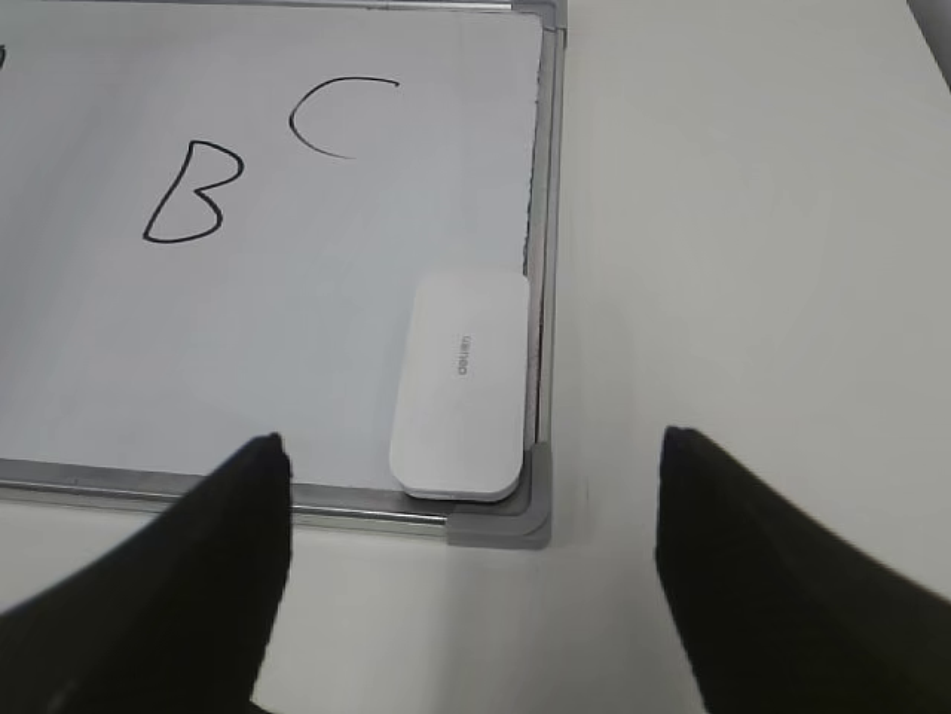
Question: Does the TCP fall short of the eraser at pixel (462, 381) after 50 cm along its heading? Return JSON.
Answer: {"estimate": false}

